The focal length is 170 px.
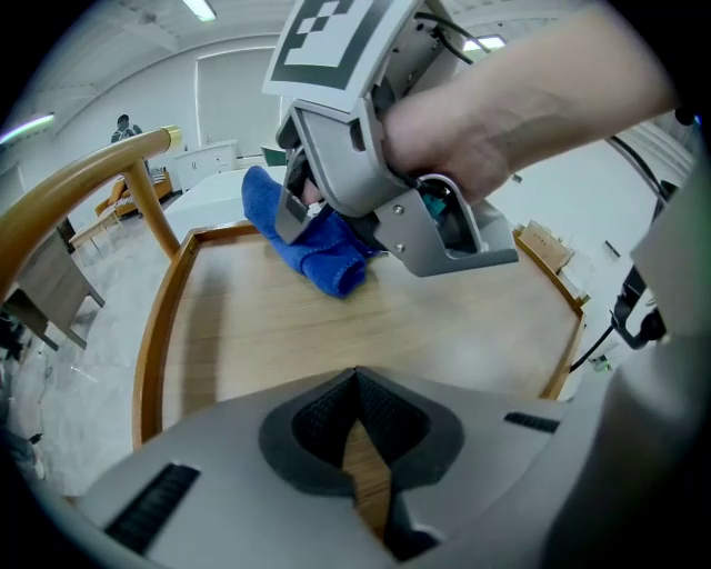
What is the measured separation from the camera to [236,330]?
4.33 inches

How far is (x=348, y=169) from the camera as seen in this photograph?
0.232 feet

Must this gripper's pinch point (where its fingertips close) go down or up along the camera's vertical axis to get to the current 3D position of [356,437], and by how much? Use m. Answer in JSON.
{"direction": "down", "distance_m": 0.029}

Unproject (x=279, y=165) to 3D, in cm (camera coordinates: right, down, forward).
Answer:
(-93.6, -150.5, 172.2)

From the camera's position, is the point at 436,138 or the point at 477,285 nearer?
the point at 436,138

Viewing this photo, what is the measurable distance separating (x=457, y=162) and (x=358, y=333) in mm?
127

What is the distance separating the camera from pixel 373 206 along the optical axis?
0.291ft

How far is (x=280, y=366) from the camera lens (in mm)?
101

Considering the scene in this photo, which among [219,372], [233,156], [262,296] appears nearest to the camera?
[219,372]

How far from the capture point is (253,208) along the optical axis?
5.93 inches

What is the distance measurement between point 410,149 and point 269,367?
15.0 cm

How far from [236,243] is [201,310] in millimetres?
89

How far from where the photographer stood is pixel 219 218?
55.9 centimetres

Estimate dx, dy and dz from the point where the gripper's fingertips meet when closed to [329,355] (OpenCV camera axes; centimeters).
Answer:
(-2.6, -0.5, 0.2)

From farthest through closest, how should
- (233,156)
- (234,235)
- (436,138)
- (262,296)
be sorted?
1. (233,156)
2. (234,235)
3. (262,296)
4. (436,138)

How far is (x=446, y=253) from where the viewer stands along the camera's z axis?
93 mm

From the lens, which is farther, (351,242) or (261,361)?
(351,242)

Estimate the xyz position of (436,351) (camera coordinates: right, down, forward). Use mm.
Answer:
(66, 53, 125)

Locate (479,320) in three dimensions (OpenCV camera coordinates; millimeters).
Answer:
(130, 36, 152)

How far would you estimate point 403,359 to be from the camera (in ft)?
0.39

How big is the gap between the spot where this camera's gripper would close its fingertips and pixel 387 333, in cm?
3.1

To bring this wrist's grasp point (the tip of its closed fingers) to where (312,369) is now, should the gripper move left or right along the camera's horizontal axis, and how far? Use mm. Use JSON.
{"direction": "left", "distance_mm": 36}

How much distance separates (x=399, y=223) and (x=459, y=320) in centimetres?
11.6

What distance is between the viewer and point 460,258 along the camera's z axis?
3.57 inches

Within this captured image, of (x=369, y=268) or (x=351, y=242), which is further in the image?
(x=369, y=268)

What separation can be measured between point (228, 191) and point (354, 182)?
33.25 inches

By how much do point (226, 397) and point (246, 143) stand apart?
397.6 cm
